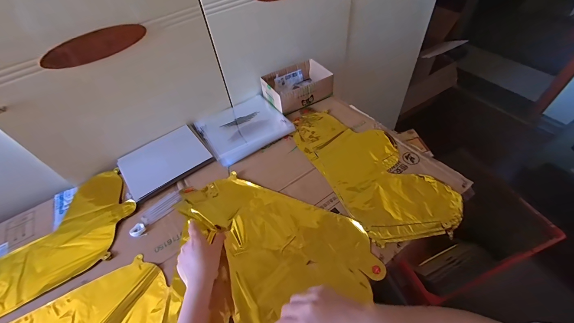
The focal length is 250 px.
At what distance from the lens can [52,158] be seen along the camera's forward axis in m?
0.57

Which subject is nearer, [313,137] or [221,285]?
[221,285]

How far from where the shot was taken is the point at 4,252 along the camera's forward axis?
536mm

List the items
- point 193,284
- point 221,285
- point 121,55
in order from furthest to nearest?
point 121,55 → point 221,285 → point 193,284

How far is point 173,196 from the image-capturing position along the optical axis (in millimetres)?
587

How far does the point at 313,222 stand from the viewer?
20.26 inches

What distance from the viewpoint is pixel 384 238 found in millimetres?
488

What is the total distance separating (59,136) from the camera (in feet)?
1.85

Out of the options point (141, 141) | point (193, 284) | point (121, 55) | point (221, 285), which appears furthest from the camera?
point (141, 141)

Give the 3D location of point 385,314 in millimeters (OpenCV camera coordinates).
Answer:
(132, 206, 339)

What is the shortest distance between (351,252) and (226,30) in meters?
0.60

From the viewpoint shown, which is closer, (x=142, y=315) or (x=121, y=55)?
(x=142, y=315)

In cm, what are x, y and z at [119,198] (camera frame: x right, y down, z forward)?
(-39.5, 8.6, 59.5)

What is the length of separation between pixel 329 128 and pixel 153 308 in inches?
21.63

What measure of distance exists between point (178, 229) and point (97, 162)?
1.011ft

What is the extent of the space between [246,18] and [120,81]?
0.35 m

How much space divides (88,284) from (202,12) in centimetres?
61.3

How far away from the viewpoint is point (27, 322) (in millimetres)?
432

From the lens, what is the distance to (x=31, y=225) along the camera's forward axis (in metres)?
0.57

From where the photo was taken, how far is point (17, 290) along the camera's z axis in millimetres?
482

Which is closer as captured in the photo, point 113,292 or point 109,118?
point 113,292

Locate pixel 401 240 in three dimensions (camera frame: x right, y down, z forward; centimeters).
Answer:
(22.1, 15.2, 48.7)

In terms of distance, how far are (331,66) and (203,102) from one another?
47.3 cm
